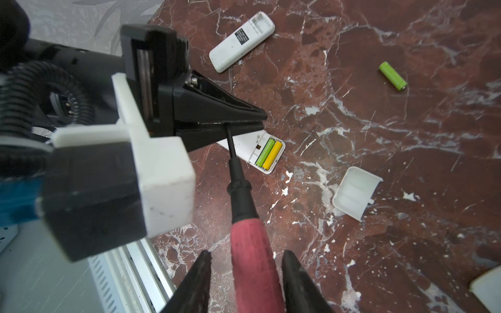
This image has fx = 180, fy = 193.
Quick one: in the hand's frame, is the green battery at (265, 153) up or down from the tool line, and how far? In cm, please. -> Down by 2.8 cm.
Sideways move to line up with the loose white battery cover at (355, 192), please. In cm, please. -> Right by 14.4 cm.
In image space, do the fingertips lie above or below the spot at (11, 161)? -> Below.
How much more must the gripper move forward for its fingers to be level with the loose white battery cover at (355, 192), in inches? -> 4.7 in.
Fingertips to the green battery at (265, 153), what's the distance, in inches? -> 7.3 in.
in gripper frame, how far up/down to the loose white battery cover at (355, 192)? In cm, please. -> Down by 5.0 cm.
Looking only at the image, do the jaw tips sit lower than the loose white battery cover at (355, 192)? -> Yes.
